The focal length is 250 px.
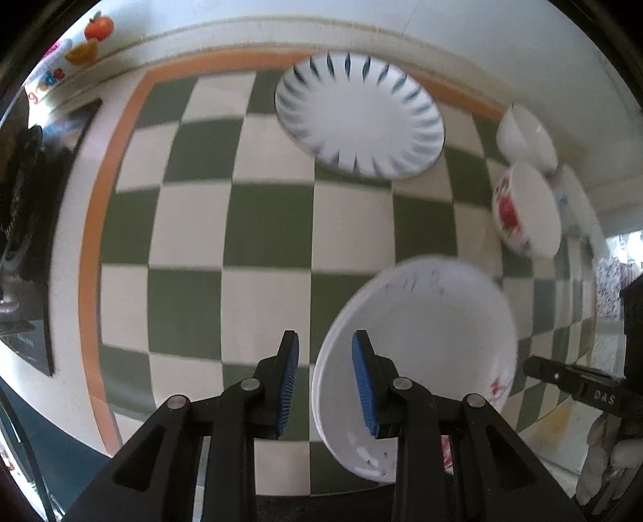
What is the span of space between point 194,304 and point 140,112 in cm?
26.4

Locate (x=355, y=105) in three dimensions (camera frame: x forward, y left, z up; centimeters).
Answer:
(23.5, -3.8, 19.1)

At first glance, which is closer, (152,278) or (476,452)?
(476,452)

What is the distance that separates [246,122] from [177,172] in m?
0.089

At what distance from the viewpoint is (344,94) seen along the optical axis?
0.234m

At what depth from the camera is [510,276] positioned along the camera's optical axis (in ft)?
0.800

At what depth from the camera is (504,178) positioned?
0.202m

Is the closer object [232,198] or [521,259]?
[232,198]

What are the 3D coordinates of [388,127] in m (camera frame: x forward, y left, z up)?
(0.236, -0.075, 0.164)

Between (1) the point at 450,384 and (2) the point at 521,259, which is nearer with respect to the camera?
(1) the point at 450,384

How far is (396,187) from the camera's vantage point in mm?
230

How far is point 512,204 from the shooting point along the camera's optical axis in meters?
0.184

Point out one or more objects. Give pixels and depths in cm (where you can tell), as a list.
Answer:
- red-flowered bowl (527, 209)
- blue-rayed white plate (359, 117): 23.3 cm

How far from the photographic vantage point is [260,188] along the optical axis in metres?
0.213

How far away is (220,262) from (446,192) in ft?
0.798

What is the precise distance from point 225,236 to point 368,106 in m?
0.217

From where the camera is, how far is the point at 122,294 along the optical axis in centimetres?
18.6

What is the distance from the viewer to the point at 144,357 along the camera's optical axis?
184mm
